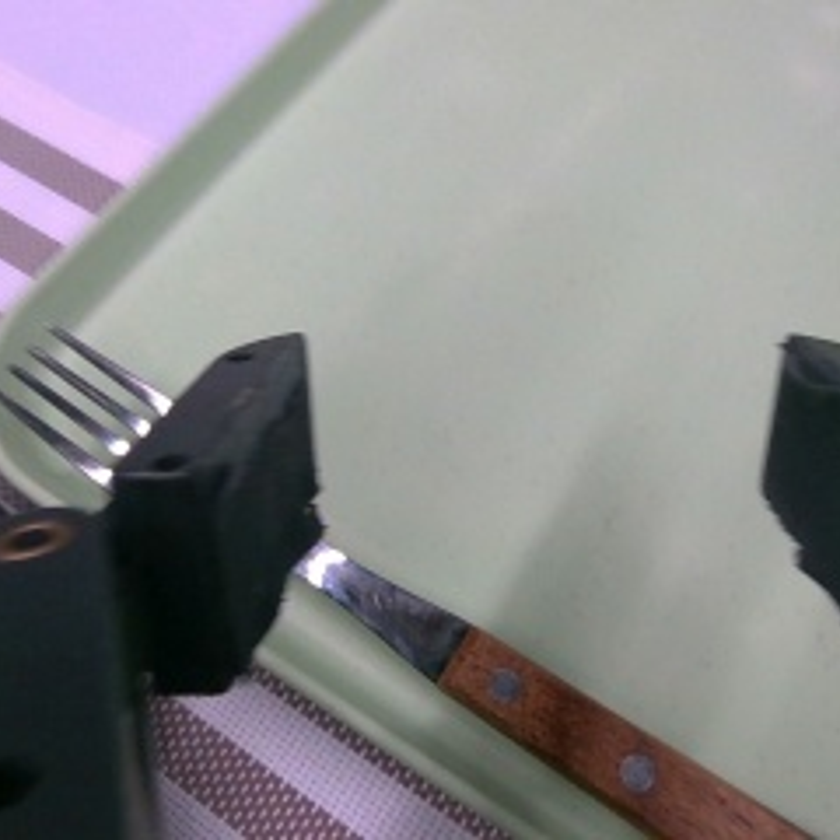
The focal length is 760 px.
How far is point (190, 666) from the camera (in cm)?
7.8
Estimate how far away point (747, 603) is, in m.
0.149
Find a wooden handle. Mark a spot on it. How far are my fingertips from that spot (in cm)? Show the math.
Where the fingertips would meet: at (558, 433), depth ≈ 11.2 cm
Wooden handle: at (666, 796), depth ≈ 13.1 cm
Forward = object depth − fingertip depth = 13.1 − 11.2 = 1.9 cm
Right of the fingertips ≈ 2.1 cm
Down from the fingertips ≈ 6.3 cm
Straight-line distance = √(forward² + right² + down²) = √(1.9² + 2.1² + 6.3²) = 6.9 cm
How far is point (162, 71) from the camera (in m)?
0.216
